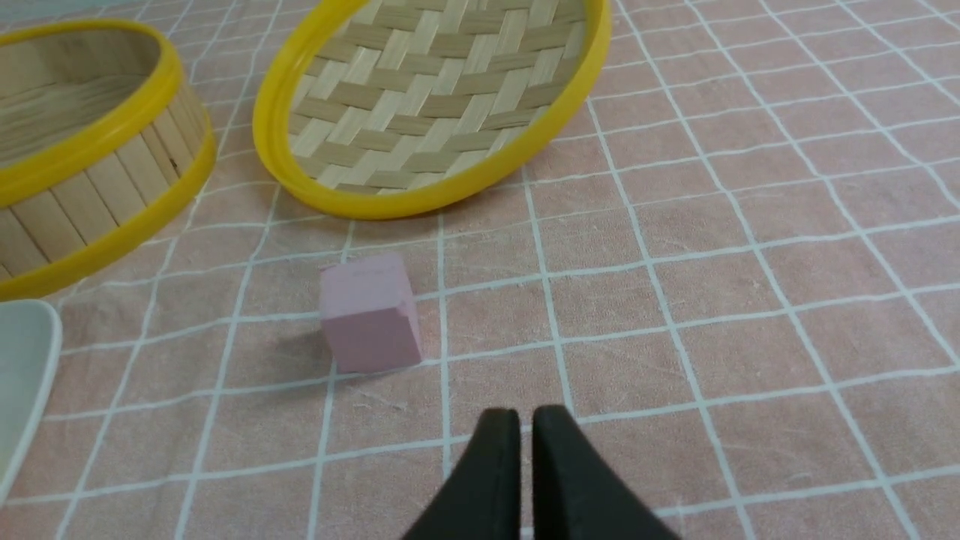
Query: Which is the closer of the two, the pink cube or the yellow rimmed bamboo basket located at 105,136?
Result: pink cube
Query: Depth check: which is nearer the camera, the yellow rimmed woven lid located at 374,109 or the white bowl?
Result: white bowl
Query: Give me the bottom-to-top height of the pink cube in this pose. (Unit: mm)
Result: 35
